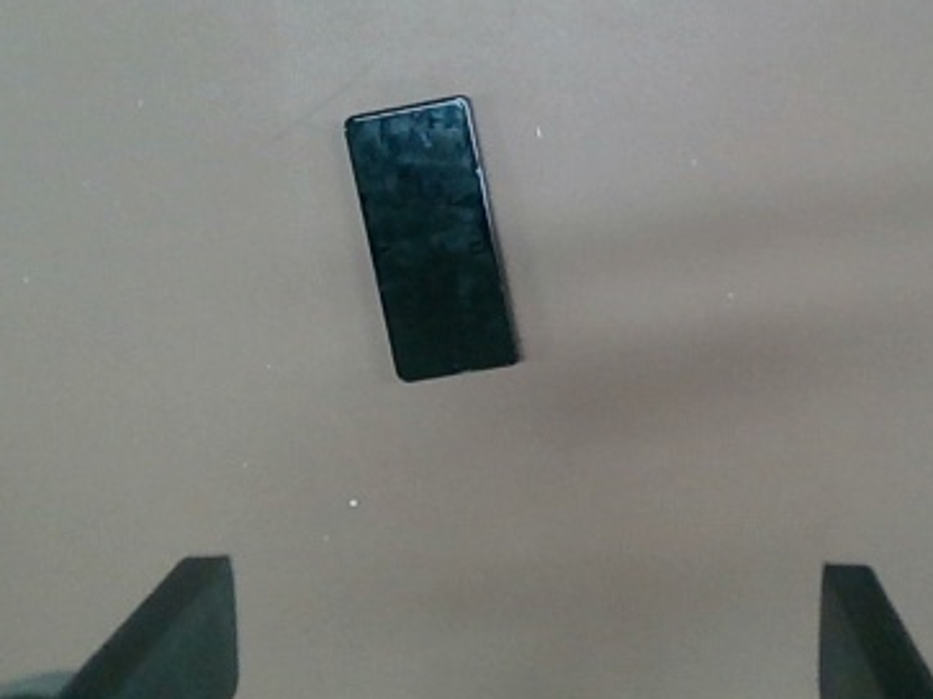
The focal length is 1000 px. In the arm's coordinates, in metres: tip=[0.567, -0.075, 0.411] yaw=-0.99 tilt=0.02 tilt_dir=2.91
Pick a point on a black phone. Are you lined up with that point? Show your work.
Black phone: pixel (417, 163)
Where the gripper would land: (587, 235)
Offset right in the image ≈ -0.095 m
Offset up in the image ≈ 0.043 m
Image right, in the arm's axes = (cos(yaw), sin(yaw)) = (cos(-0.99), sin(-0.99)) = (0.549, -0.836)
Image up, in the arm's axes = (-sin(yaw), cos(yaw)) = (0.836, 0.549)
Move = offset right · image right + offset up · image up = -0.095 · (0.549, -0.836) + 0.043 · (0.836, 0.549) = (-0.016, 0.103) m
New position = tip + move = (0.567, -0.075) + (-0.016, 0.103) = (0.551, 0.028) m
Distance to move = √((-0.016)² + 0.103²) = 0.104 m
Lined up (within 0.02 m)? 0.104 ≥ 0.02, so no
